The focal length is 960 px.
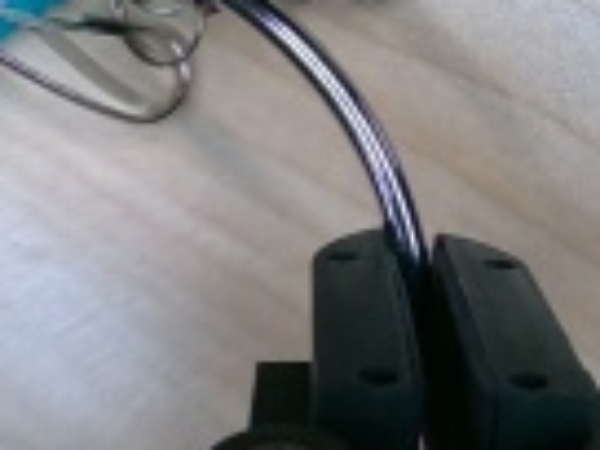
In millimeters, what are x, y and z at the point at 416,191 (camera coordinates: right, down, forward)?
(17, -5, 140)

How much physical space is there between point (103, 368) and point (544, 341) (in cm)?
7.8

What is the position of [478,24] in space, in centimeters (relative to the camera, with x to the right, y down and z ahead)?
(2.5, -2.8, 13.7)

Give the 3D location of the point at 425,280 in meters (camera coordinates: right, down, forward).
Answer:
(0.015, 0.007, 0.114)

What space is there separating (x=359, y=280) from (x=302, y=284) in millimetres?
42

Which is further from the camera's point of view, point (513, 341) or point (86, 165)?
point (86, 165)

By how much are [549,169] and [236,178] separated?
4.6 cm

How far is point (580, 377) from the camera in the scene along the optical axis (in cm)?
8.0

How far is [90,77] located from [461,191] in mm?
55

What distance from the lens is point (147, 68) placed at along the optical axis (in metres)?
0.137

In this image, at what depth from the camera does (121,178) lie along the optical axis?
139mm

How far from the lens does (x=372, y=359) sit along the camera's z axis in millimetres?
83

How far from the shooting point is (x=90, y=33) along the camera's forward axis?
135 mm

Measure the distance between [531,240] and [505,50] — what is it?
0.092 ft

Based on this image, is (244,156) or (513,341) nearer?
(513,341)

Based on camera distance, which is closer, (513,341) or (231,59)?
(513,341)

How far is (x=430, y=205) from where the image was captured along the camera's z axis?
14.1 centimetres

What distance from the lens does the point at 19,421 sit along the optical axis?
14.5cm

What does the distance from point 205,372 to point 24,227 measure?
34 mm

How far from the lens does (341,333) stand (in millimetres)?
88

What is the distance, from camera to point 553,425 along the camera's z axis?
0.251 feet
